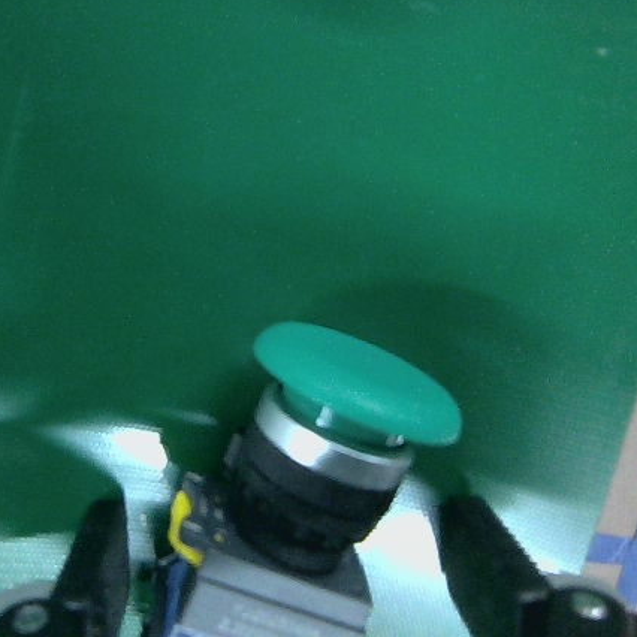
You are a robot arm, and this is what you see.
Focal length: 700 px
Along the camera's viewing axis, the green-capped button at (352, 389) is 0.118 m out.
